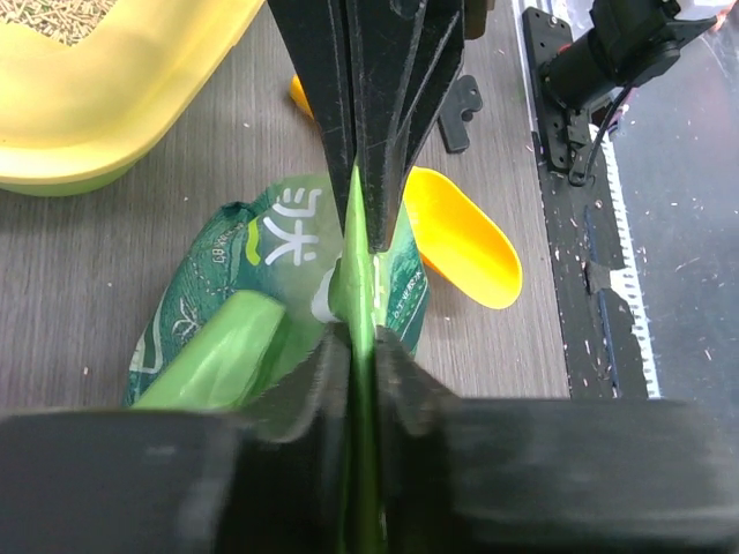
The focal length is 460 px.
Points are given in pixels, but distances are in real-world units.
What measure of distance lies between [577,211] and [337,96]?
16.12 inches

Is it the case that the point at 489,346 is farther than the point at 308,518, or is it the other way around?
the point at 489,346

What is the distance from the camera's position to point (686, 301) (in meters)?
0.52

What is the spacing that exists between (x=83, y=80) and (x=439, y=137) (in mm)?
292

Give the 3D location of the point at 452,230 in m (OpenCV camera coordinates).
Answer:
(0.063, -0.038, 0.349)

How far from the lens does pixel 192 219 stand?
293 millimetres

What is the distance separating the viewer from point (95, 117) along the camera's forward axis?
0.19m

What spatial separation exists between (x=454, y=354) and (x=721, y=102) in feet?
2.15

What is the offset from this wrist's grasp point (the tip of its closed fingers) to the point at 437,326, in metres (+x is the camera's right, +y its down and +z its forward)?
(0.056, 0.019, 0.210)

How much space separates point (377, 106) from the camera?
0.13 meters

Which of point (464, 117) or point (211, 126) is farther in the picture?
point (464, 117)

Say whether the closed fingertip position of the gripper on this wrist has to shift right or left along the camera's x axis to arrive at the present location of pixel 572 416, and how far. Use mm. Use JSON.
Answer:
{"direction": "right", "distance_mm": 19}

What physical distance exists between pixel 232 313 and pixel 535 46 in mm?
489

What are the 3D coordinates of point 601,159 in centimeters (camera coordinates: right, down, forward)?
(26.0, -13.5, 50.9)

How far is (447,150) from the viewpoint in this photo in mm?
406

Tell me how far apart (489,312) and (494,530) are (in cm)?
36.9

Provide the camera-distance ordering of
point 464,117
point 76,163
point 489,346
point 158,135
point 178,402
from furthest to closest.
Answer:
point 464,117
point 489,346
point 158,135
point 76,163
point 178,402

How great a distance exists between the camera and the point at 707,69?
686 millimetres

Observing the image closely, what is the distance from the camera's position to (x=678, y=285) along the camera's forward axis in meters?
0.52

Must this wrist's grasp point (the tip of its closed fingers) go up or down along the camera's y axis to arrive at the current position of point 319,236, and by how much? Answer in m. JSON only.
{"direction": "up", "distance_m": 0.034}

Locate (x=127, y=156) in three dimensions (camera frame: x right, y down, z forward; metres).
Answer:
(-0.109, -0.055, 0.201)

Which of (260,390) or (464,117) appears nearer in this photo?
(260,390)

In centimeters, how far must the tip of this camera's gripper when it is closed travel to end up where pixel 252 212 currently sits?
7.2

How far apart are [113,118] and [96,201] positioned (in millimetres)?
94

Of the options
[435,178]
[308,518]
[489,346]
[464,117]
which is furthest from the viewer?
[464,117]

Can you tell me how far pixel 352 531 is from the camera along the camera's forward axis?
3.87 inches

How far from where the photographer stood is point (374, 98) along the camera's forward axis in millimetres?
126
